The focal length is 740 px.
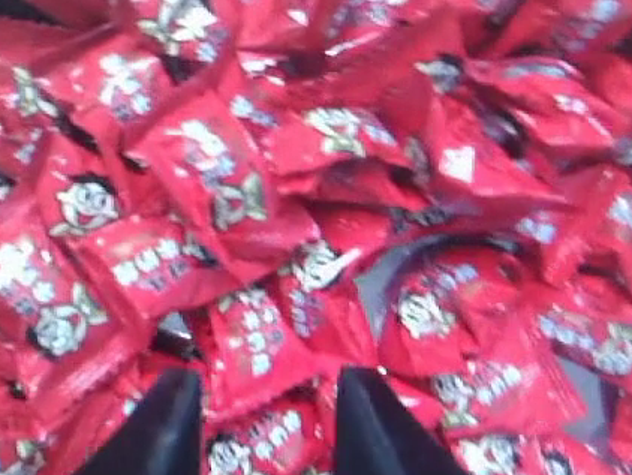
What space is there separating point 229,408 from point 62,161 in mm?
66

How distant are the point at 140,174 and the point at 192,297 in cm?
3.0

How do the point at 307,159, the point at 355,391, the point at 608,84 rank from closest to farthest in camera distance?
the point at 355,391 → the point at 307,159 → the point at 608,84

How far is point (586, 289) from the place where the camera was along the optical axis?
0.18 meters

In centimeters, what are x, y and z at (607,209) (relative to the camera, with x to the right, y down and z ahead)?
(6.7, -0.7, 17.6)

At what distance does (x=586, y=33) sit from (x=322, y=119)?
0.198 feet

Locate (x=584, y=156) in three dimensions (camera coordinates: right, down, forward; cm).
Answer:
(5.7, -1.7, 16.3)

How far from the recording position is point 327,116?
0.15 m

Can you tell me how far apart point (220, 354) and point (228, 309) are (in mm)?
10

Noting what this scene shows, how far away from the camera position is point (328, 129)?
14.7 cm

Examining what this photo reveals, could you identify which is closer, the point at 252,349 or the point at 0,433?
the point at 0,433

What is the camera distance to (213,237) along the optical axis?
141mm

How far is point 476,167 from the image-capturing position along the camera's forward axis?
0.490 feet

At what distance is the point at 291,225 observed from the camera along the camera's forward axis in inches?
6.08

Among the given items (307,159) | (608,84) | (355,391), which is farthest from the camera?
(608,84)

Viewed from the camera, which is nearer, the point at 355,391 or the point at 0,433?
the point at 355,391

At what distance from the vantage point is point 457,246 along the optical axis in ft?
0.61

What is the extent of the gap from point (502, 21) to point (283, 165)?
6.5 cm

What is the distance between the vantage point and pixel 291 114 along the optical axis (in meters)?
0.15

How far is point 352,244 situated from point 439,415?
0.160 ft

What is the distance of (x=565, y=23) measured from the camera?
0.522 ft

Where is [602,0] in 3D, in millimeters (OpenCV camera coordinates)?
(59, -49, 155)
